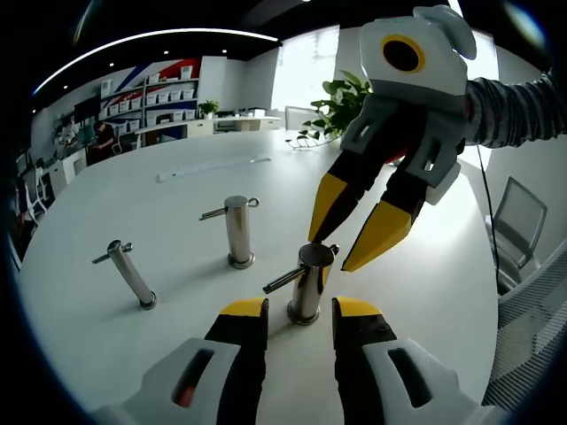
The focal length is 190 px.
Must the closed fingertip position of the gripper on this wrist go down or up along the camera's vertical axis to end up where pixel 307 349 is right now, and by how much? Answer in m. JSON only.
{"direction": "down", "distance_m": 0.034}

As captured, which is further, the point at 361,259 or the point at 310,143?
the point at 310,143

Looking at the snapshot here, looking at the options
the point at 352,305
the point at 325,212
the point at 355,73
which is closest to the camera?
the point at 352,305

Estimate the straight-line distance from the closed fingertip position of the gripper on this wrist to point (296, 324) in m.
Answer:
0.024

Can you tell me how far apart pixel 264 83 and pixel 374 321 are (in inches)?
200.66

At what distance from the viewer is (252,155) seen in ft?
1.678

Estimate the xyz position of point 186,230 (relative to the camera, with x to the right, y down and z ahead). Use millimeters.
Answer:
(-133, 17, 199)

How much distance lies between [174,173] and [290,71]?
4.092 metres

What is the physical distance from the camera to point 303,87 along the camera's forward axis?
3.016 metres

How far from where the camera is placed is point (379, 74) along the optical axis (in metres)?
0.092

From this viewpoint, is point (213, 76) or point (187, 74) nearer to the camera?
point (187, 74)

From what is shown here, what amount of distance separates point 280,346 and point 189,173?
37.8 centimetres

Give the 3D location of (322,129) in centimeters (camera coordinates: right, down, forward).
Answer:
(10.0, -33.7, 66.7)

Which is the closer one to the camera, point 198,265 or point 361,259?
point 361,259

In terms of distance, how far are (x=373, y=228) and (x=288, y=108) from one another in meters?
1.675

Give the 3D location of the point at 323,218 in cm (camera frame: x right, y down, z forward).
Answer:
(1.8, 0.1, 11.9)

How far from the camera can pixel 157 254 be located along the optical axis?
0.158 metres

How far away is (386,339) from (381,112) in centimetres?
14.2

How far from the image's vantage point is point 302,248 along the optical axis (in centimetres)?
10.3

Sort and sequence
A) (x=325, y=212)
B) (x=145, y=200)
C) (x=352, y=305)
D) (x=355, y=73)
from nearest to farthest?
(x=352, y=305) → (x=325, y=212) → (x=145, y=200) → (x=355, y=73)

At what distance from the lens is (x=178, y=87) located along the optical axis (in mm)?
3237

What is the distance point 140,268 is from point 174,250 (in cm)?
4.6

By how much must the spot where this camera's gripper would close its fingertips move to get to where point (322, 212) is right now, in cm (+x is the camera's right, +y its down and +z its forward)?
(1.4, -6.2, 0.4)

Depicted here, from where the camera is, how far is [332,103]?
24.25 inches

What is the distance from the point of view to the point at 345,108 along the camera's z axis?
62.1cm

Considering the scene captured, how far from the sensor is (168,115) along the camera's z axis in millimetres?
3435

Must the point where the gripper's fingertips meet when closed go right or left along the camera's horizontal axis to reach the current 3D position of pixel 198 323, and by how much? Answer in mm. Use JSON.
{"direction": "left", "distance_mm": 77}
